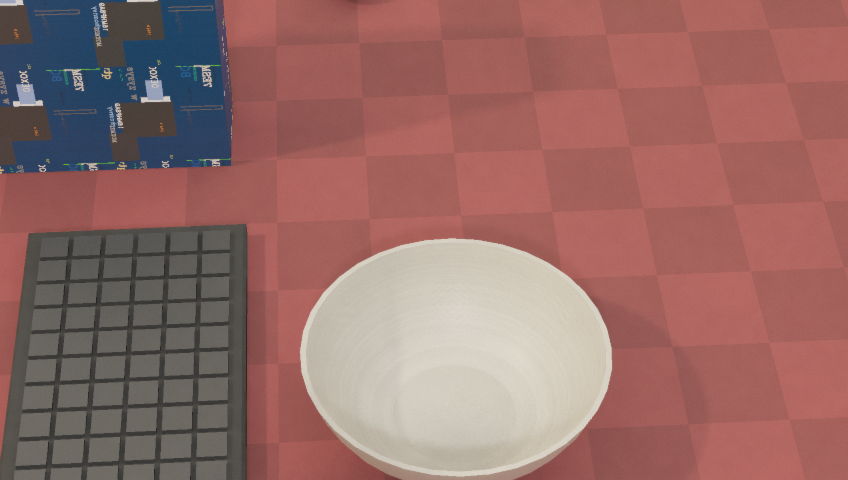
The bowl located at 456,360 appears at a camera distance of 99.9 cm.
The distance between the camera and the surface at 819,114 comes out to 115.4 cm.
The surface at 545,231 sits 107.8 cm from the camera.
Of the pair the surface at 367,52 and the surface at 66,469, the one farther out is the surface at 367,52.
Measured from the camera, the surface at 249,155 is 112.3 cm away.
